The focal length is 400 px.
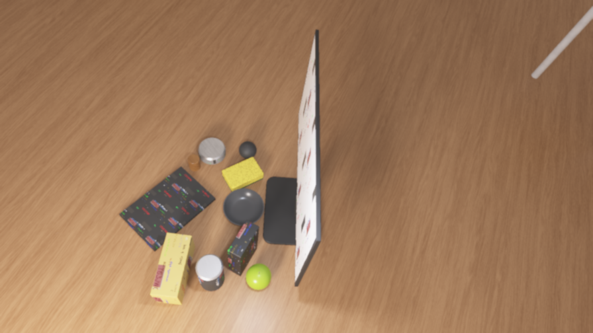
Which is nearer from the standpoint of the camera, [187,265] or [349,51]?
[187,265]

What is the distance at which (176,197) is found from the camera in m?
1.17

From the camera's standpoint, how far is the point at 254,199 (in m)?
1.20

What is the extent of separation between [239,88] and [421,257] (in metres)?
0.83

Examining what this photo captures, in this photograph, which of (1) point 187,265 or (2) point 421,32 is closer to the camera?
(1) point 187,265

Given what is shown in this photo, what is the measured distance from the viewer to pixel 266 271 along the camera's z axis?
3.438 feet

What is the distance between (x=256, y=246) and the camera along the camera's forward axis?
3.609 feet

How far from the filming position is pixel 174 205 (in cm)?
115.9

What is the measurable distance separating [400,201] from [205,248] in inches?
24.35

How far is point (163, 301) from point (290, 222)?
401mm

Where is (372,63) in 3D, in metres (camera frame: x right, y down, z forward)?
(0.299, -0.406, 1.568)

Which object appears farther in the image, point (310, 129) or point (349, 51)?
point (349, 51)

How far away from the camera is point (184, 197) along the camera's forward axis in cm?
117.5

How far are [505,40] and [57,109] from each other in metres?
1.79

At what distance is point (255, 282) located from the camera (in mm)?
1034

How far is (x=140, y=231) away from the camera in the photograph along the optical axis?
3.638ft

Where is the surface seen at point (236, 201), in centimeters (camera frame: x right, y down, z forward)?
(-18.0, 10.5, 119.7)
